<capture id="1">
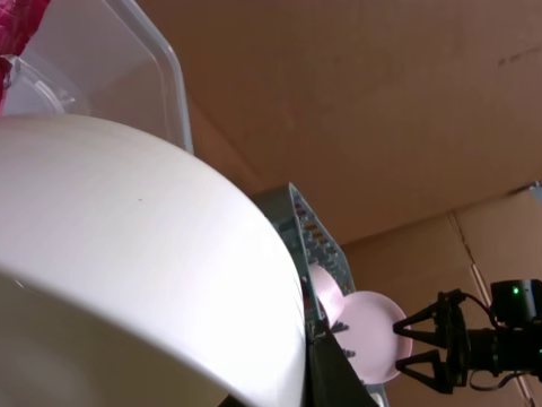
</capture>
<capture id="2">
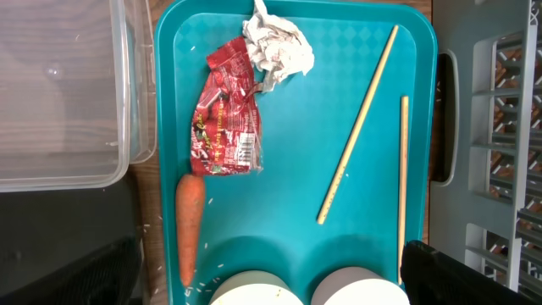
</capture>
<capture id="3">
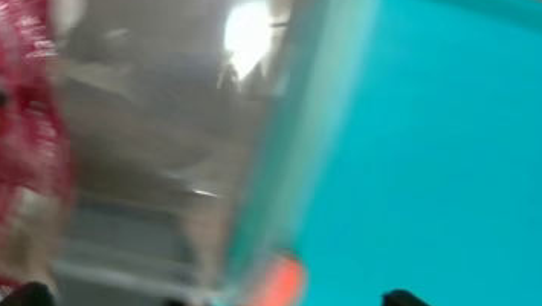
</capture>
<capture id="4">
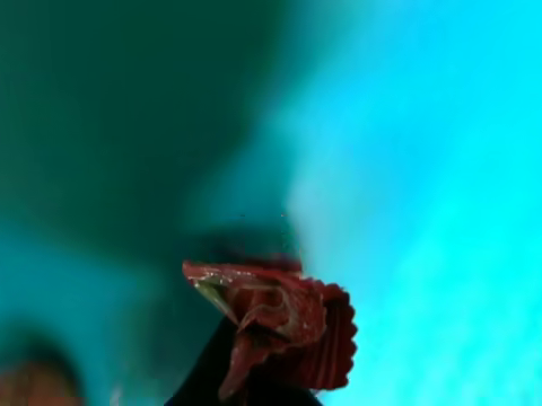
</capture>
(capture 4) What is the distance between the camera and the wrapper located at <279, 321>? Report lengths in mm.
About 81mm
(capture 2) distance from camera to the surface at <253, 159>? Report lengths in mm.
About 289mm
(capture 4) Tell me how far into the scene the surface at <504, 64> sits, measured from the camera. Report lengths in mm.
About 75mm
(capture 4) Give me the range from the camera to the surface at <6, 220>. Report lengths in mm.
About 79mm
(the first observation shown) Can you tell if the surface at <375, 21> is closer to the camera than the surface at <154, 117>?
No
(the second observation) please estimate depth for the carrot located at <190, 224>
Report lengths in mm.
About 287mm
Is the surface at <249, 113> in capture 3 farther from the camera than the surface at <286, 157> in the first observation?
No
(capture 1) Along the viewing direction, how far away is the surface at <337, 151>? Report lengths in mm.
About 814mm
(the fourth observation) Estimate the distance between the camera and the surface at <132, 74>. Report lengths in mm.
About 66mm
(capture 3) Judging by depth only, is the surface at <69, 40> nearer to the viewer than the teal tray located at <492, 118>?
Yes
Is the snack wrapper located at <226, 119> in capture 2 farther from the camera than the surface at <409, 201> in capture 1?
No
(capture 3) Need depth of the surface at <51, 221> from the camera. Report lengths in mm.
About 203mm
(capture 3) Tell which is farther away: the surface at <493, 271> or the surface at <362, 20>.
The surface at <493, 271>
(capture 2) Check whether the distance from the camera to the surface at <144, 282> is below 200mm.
No
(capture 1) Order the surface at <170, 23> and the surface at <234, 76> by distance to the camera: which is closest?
The surface at <170, 23>
